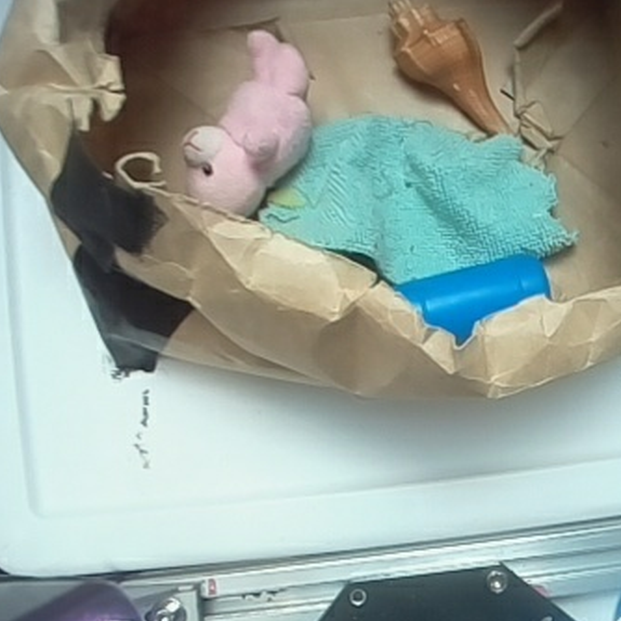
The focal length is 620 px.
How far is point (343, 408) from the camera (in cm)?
29.1
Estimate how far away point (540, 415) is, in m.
0.290
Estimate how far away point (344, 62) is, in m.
0.300
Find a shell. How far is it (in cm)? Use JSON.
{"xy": [443, 58], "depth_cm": 28.2}
